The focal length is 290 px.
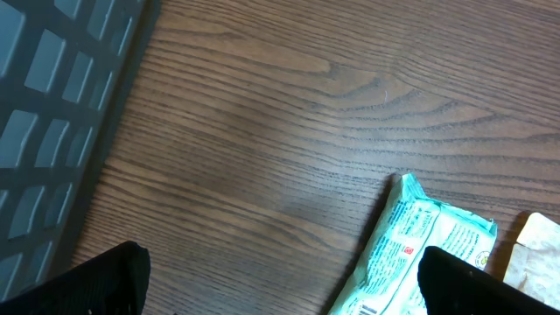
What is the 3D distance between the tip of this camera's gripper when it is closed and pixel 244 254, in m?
0.126

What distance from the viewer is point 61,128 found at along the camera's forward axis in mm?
148

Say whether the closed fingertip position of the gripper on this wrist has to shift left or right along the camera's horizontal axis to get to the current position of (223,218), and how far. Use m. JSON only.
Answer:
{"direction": "left", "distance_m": 0.042}

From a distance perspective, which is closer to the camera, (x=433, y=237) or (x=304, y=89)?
(x=433, y=237)

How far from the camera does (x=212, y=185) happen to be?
21.6cm

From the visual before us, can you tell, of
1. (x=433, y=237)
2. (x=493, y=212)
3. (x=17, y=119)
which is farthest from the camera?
(x=493, y=212)

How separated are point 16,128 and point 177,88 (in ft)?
0.372

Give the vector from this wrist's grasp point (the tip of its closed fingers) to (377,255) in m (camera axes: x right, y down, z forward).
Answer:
(0.065, 0.031, 0.094)

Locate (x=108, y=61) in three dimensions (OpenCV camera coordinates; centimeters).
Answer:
(-10.4, -5.8, 16.9)

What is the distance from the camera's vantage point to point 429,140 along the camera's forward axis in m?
0.215

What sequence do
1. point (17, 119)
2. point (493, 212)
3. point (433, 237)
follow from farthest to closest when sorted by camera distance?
1. point (493, 212)
2. point (433, 237)
3. point (17, 119)

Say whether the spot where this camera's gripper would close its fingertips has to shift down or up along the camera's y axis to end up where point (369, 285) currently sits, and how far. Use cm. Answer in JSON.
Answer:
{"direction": "down", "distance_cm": 5.1}

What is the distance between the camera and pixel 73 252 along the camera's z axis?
0.696ft

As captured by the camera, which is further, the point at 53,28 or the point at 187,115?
the point at 187,115

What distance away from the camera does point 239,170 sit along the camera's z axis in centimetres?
21.6

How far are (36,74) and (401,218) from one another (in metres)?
0.210

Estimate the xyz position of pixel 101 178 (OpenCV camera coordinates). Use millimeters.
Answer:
(-139, 15, 217)

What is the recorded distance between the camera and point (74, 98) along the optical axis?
0.150 metres

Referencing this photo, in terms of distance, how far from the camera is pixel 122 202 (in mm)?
216

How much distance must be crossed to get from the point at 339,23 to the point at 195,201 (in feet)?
0.584

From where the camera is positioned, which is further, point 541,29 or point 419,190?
point 541,29

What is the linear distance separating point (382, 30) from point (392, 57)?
23 millimetres

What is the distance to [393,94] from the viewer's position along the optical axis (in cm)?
21.8

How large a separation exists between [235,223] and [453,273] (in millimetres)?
160

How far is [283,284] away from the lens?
21.0cm

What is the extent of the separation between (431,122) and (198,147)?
0.589 ft

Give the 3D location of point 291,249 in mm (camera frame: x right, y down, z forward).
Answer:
(8, 68, 212)
